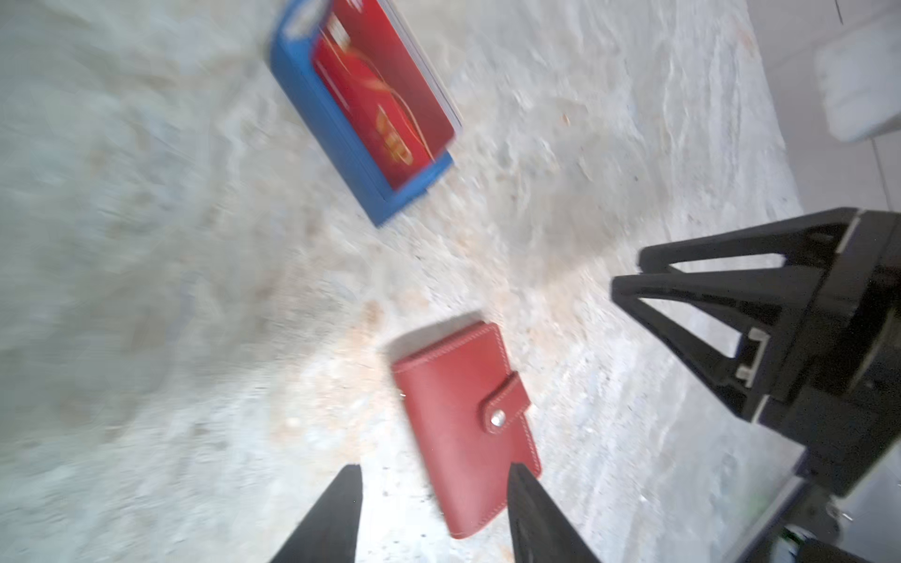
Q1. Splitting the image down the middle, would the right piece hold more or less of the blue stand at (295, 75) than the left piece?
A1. less

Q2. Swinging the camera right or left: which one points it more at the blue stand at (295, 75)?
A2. left

